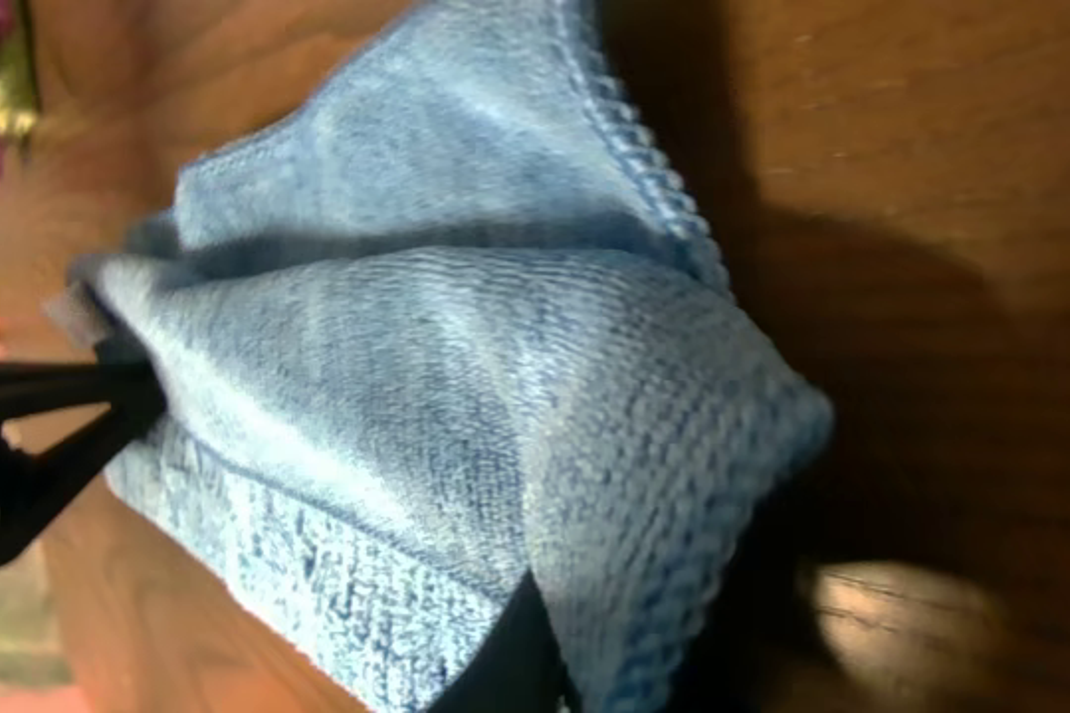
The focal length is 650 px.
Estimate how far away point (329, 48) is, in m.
0.135
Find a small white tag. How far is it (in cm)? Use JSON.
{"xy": [72, 309], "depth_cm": 23.3}
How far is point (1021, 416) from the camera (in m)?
0.059
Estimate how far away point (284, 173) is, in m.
0.144
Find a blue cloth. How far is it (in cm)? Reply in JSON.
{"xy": [486, 395], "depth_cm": 9.6}
